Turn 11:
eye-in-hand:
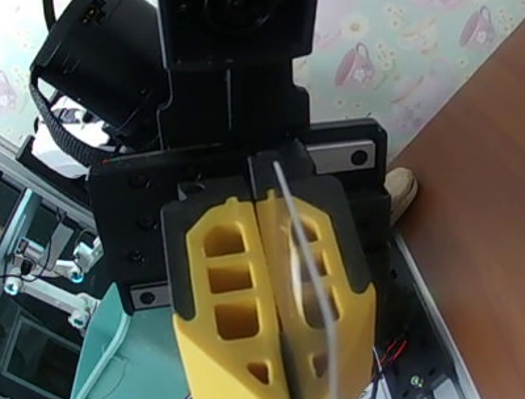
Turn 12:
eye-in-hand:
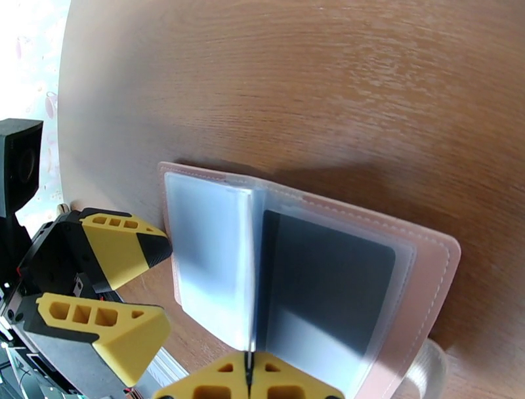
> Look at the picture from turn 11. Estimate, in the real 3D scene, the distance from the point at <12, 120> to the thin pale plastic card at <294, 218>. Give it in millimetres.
696
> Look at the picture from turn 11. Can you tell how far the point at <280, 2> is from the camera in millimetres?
133
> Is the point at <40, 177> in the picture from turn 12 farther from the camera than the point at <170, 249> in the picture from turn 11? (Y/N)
Y.
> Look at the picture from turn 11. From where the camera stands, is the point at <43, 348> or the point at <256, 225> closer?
point at <256, 225>
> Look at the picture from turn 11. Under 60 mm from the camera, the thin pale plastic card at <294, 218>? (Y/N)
N.
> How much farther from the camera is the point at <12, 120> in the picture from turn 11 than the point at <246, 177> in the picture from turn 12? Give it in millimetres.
606
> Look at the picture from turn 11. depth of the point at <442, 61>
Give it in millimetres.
727
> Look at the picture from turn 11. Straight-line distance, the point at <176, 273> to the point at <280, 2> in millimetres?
72
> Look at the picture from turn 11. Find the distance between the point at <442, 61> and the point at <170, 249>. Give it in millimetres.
676
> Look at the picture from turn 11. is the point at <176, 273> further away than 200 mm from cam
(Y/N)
N.
